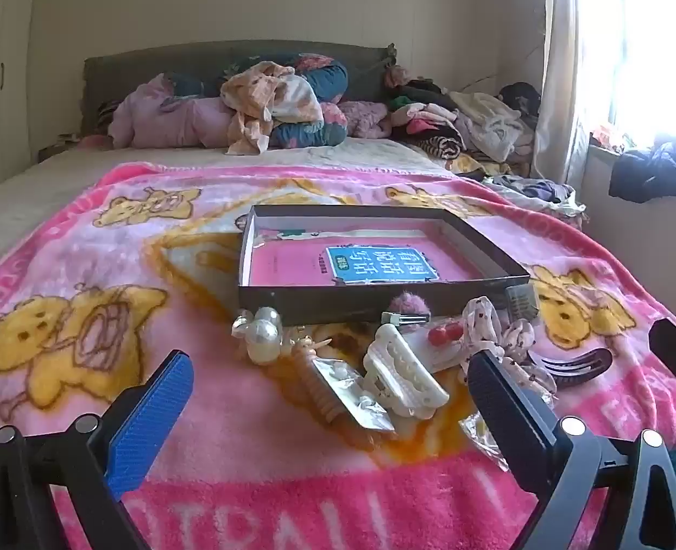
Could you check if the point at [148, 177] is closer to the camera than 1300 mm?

yes

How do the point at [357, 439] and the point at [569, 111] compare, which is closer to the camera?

the point at [357, 439]

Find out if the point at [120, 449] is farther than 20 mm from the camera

yes

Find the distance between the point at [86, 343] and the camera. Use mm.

231 mm

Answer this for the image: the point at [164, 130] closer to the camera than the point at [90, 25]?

yes

